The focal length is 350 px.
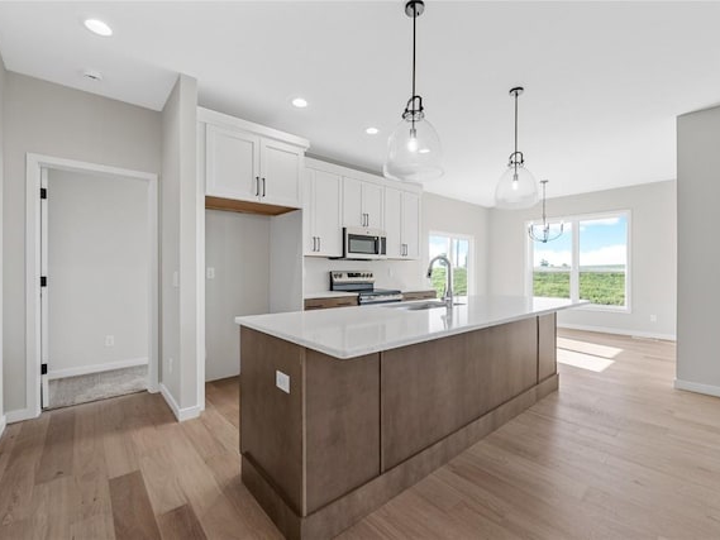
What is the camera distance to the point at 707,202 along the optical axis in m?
3.17

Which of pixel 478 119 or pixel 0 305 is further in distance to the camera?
pixel 478 119

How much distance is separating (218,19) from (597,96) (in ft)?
9.95

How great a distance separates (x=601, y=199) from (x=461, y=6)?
5.78 m

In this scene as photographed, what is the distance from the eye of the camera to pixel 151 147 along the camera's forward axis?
10.7ft

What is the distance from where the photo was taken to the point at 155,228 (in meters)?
3.31

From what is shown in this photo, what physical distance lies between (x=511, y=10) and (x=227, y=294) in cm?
342

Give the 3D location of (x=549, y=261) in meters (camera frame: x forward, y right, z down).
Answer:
(7.08, 3.87, -0.18)

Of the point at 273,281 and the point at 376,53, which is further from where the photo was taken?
the point at 273,281

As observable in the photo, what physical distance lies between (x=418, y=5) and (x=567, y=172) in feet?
14.5

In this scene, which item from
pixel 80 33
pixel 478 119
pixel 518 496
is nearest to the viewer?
pixel 518 496

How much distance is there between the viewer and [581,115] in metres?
3.37

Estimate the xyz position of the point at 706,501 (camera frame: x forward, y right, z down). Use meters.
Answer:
(1.74, 1.75, 1.17)

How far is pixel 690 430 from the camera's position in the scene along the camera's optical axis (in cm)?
250

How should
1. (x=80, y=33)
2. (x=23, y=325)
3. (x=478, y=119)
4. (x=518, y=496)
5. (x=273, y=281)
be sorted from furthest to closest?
(x=273, y=281) > (x=478, y=119) > (x=23, y=325) > (x=80, y=33) > (x=518, y=496)

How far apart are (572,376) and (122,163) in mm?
4922

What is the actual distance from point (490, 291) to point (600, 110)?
17.1 ft

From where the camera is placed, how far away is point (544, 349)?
3.25m

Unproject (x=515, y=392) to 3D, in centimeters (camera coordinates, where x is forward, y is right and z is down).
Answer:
(281, 126, 99)

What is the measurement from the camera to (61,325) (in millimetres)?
3913

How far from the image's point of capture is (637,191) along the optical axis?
19.4 feet

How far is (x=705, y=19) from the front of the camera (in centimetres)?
205

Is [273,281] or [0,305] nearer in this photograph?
[0,305]
